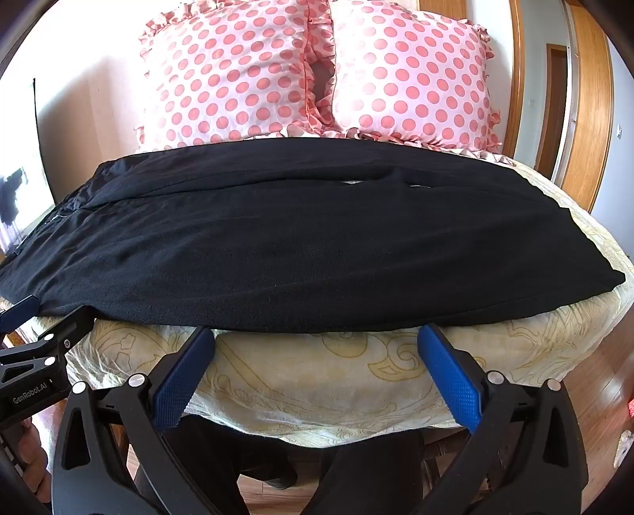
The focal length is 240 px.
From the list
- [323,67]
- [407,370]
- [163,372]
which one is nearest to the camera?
[163,372]

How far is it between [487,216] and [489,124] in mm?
498

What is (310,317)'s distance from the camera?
0.113m

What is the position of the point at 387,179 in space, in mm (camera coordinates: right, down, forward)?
(76, -84, 245)

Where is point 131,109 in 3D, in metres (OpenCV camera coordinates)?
(-0.564, -0.453, 0.478)

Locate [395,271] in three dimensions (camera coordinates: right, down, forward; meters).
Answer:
(0.044, 0.008, 0.132)

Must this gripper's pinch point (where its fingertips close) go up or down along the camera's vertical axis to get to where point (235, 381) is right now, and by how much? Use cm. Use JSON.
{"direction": "down", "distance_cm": 2.1}

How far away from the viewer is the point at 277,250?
160 millimetres

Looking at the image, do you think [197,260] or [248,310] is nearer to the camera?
[248,310]

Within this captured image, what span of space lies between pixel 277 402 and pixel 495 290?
13.9 cm

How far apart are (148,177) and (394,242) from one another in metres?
0.330

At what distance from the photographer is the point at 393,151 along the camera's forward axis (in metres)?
0.327

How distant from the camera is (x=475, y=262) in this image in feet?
0.455

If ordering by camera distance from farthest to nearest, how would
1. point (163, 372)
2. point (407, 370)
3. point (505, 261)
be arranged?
point (505, 261), point (407, 370), point (163, 372)

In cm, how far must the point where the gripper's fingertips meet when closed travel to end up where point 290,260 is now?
4.4

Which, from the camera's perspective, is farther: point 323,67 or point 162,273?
point 323,67

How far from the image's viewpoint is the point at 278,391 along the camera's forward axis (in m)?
0.097

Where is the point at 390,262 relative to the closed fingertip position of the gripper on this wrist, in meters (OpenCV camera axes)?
(0.044, -0.034, 0.013)

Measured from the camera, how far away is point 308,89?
446 millimetres

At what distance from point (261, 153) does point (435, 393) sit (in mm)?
351

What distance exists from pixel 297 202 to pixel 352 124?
12.99 inches

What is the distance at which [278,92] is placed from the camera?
416mm

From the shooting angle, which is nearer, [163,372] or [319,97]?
[163,372]

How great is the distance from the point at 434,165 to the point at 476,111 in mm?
278

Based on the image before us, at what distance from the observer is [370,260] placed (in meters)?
0.146

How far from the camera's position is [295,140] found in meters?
0.375

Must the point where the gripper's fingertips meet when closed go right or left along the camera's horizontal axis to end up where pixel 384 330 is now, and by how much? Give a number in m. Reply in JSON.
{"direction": "right", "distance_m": 0.031}
